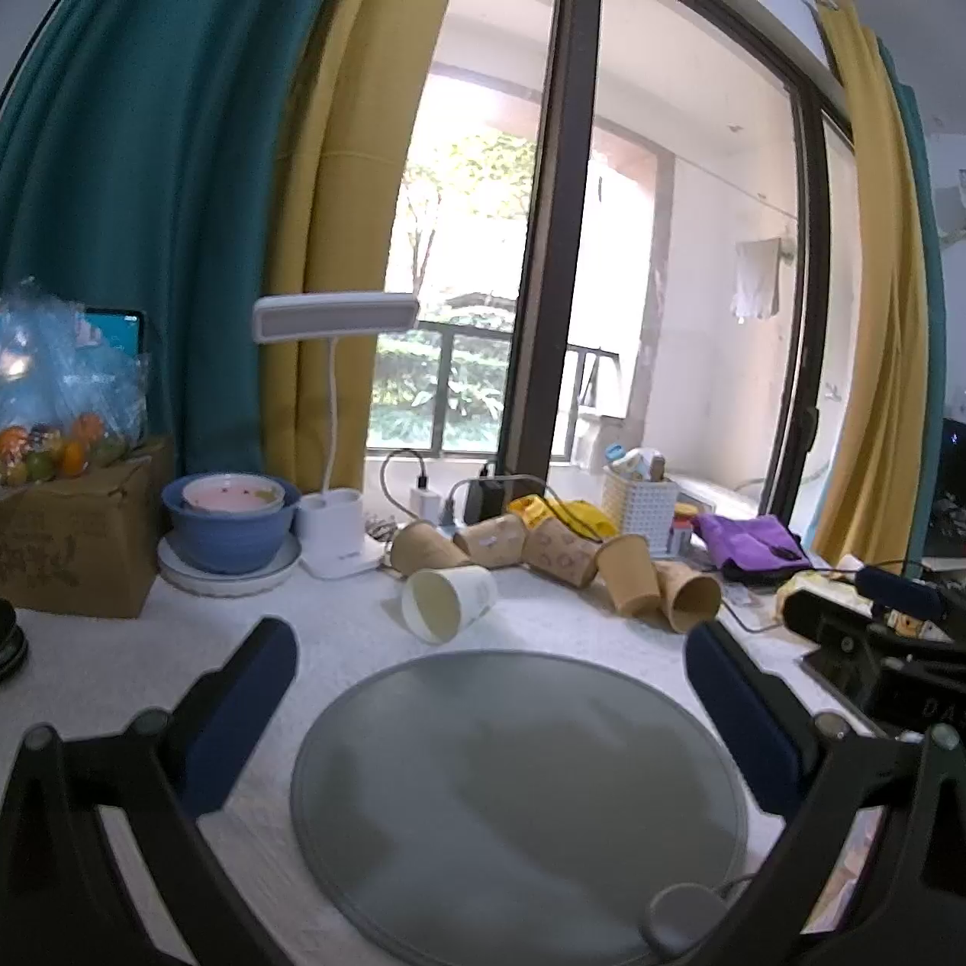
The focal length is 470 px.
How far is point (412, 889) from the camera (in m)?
0.18
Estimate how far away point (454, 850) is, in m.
0.21
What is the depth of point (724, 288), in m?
1.75
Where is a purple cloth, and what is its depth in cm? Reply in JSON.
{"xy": [756, 545], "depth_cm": 65.6}
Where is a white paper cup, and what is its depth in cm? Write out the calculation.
Location: (442, 604)
Endpoints: (402, 609), (496, 600)
Span in pixels = √((496 − 402)² + (609 − 600)²) = 94 px
Physical span ≈ 9.3 cm
Distance from the camera = focal length × physical span / span in pixels = 470 × 9.3 / 94 = 46.5 cm
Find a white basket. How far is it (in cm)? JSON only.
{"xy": [637, 507], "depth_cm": 67.2}
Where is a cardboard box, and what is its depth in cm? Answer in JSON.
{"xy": [99, 559], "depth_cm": 30.9}
